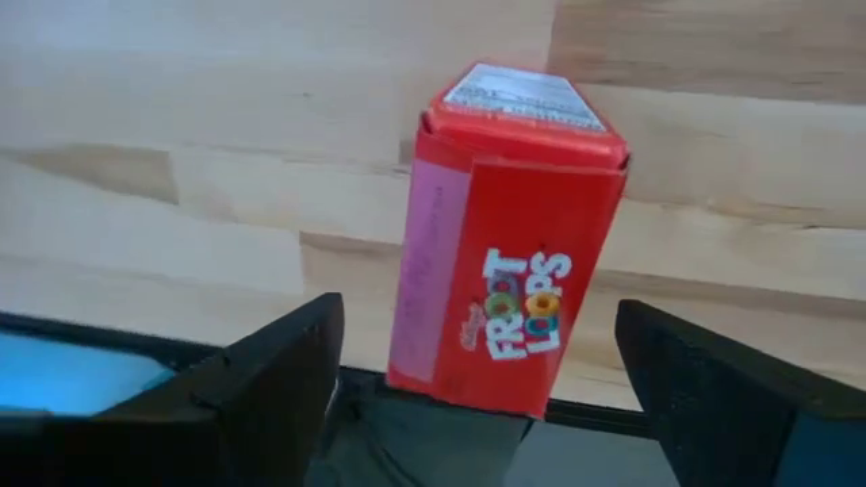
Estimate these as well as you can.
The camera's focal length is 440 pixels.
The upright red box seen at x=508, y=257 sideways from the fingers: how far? right by 3 mm
